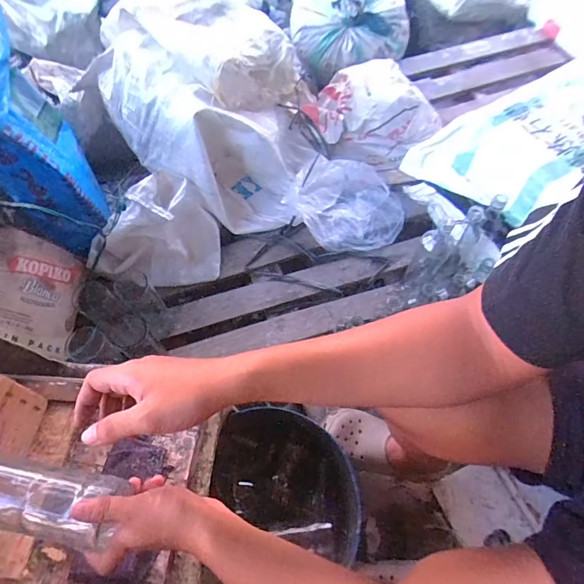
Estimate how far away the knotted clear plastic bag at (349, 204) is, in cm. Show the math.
Edges: (295, 207), (403, 207)
Actual span: about 31.8 cm
Apparent span = 403 - 295 = 108 px
Focal length: about 400 px
Depth = focal length * actual span / apparent span = 400 * 31.8 / 108 = 117.8 cm
